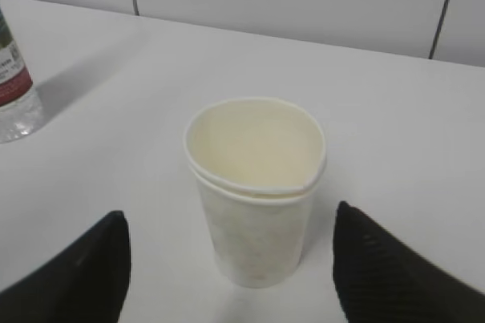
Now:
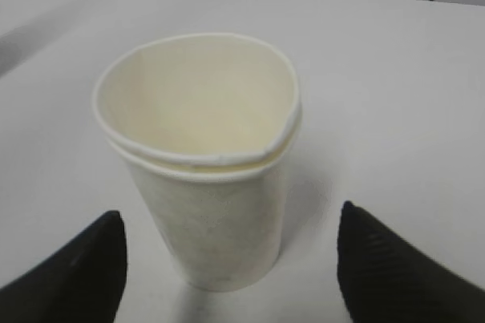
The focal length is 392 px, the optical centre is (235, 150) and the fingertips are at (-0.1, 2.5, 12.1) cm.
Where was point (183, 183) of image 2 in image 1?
[244, 204]
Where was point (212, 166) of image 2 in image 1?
[268, 194]
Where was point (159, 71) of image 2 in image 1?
[221, 123]
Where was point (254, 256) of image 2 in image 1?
[284, 260]
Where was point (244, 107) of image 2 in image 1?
[279, 151]
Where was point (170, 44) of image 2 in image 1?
[229, 103]
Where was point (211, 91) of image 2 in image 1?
[255, 138]
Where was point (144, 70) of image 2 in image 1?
[211, 121]
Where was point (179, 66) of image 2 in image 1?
[235, 120]
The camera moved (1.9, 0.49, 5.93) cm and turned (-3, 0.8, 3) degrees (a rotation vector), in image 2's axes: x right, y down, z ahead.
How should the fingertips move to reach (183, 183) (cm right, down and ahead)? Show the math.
Match in image 1: (244, 204)
Lens distortion: small
With the camera's turn undone = (244, 204) rotated by (3, -0.8, -3) degrees = (241, 183)
Parallax in x = 241 − 183 = 58 px
Pixels from centre = 241 − 235 = 6 px
Depth = (focal length × move right − pixels from centre × move ahead) ÷ parallax = (392 × 1.9 − 6 × 5.93) ÷ 58 = (744.8 − 35.58) ÷ 58 = 709.22 ÷ 58 = 12.2 cm
Right of the camera = (x − centre x) × depth ÷ focal length = (183 − 235) × 12.2 ÷ 392 = -1.6 cm
Down from the camera = (y − centre y) × depth ÷ focal length = (183 − 150) × 12.2 ÷ 392 = 1.0 cm
Offset = (right, down, depth) − fingertips = (-1.6, 1.0, 12.2) − (-0.1, 2.5, 12.1) = (-1.5, -1.5, 0.1) cm
Between the fingers? maybe
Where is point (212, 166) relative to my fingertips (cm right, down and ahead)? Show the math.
Match in image 1: (268, 194)
Lens distortion: small
With the camera's turn undone = (268, 194) rotated by (3, -0.8, -3) degrees = (264, 172)
Parallax in x = 264 − 212 = 52 px
Pixels from centre = 264 − 235 = 29 px
Depth = (focal length × move right − pixels from centre × move ahead) ÷ parallax = (392 × 1.9 − 29 × 5.93) ÷ 52 = (744.8 − 171.97) ÷ 52 = 572.83 ÷ 52 = 11.0 cm
Right of the camera = (x − centre x) × depth ÷ focal length = (212 − 235) × 11.0 ÷ 392 = -0.6 cm
Down from the camera = (y − centre y) × depth ÷ focal length = (166 − 150) × 11.0 ÷ 392 = 0.4 cm
Offset = (right, down, depth) − fingertips = (-0.6, 0.4, 11.0) − (-0.1, 2.5, 12.1) = (-0.5, -2.1, -1.1) cm
Between the fingers? no
